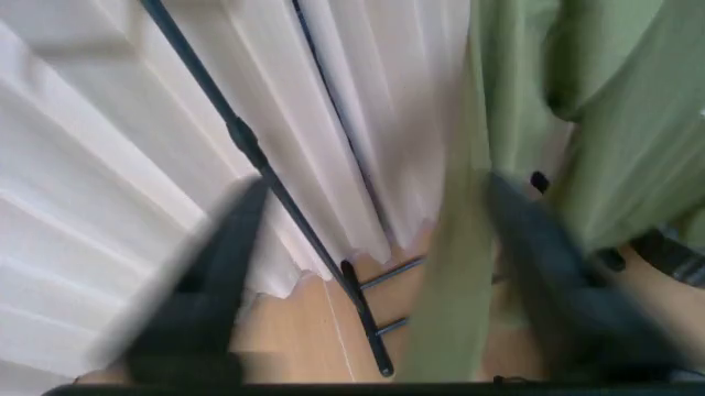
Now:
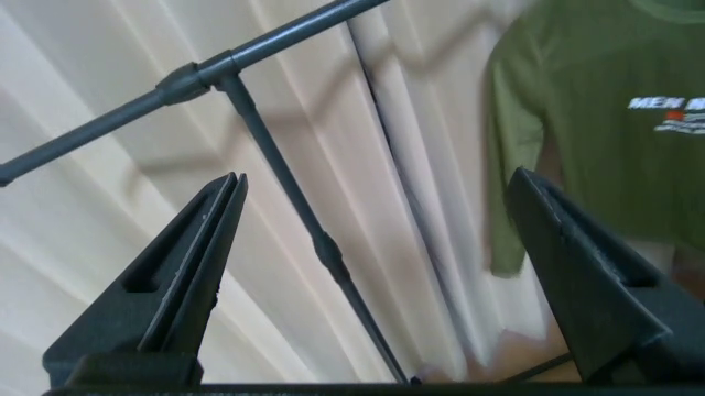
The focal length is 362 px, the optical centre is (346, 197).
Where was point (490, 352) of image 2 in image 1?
[411, 238]
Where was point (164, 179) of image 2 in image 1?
[68, 66]
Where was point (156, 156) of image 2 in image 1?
[49, 36]
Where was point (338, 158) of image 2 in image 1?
[256, 47]
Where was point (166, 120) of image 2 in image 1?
out of view
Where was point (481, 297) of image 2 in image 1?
[403, 189]
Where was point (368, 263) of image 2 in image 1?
[296, 157]
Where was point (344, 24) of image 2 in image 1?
out of view
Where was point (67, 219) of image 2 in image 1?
out of view
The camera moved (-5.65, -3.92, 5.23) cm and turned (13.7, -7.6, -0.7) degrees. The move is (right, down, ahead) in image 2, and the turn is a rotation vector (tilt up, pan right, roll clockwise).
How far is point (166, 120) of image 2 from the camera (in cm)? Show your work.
Match in image 1: out of view, so can't triangulate
Estimated depth ≈ 54.9 cm
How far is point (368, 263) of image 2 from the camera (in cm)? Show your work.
Match in image 1: (296, 157)
Lens distortion: small
Without the rotation = (296, 157) rotated by (-13.7, 7.6, 0.7) degrees = (344, 244)
Parallax in x = 344 − 368 = -24 px
Pixels from centre = 344 − 346 = -2 px
Depth = (focal length × move right − pixels from centre × move ahead) / parallax = (362 × (-5.65) − (-2) × 5.23) / (-24) = (-2045.3 − (-10.46)) / (-24) = -2034.84 / (-24) = 84.8 cm
